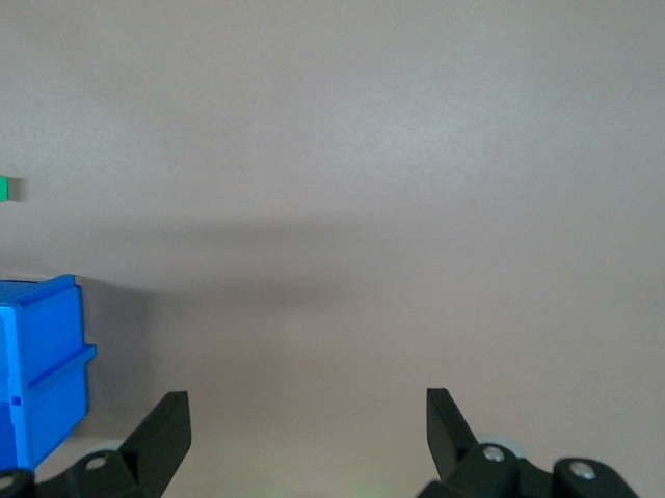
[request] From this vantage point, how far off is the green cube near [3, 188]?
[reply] about 59.1 cm
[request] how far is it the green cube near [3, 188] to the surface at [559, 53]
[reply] about 81.0 cm
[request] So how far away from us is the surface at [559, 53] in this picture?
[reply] about 52.7 cm
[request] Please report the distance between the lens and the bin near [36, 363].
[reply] about 53.5 cm
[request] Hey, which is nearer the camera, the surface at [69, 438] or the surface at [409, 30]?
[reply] the surface at [409, 30]
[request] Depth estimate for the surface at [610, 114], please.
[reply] about 54.0 cm
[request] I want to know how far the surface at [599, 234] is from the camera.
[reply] about 57.3 cm
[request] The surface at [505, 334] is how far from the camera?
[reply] about 61.0 cm
